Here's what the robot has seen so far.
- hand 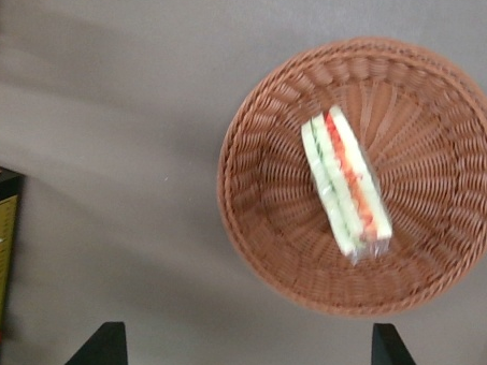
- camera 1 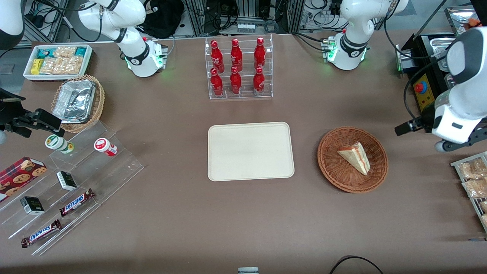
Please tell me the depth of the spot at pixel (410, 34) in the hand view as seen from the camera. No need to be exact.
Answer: Estimated at 42 cm.
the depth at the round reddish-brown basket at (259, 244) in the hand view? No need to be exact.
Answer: About 47 cm.
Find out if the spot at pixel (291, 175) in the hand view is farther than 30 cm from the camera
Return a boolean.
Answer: True
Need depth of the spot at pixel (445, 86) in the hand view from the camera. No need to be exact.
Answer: The depth is 38 cm.
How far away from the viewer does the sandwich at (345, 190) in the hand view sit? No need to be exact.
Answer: The sandwich at (345, 190) in the hand view sits about 37 cm away.
